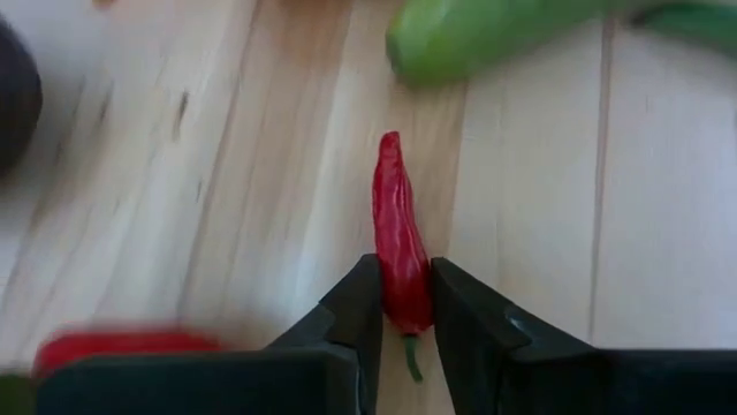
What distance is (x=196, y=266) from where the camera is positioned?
114 millimetres

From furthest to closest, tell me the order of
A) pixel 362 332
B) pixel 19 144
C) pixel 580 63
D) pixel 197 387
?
pixel 580 63
pixel 19 144
pixel 362 332
pixel 197 387

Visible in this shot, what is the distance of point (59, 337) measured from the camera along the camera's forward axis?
0.10 m

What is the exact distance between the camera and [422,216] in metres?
0.12

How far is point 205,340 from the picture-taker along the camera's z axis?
107mm

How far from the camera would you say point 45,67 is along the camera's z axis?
0.13 metres

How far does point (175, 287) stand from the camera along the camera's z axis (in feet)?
0.37

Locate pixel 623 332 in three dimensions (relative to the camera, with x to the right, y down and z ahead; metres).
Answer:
(0.073, 0.035, 0.107)

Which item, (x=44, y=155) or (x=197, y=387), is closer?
(x=197, y=387)

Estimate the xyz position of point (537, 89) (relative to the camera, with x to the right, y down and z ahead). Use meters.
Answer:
(0.055, -0.041, 0.124)

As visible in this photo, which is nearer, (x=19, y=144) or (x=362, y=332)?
(x=362, y=332)

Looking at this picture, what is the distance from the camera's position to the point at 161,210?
0.386ft

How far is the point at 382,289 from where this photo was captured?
0.325 feet

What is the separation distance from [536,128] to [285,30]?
92mm

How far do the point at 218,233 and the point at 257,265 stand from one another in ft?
0.05

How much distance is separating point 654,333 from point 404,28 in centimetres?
11.2

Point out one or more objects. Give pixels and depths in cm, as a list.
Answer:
- small red chilli [397, 243]: 10.2 cm
- green cucumber [484, 36]: 10.2 cm
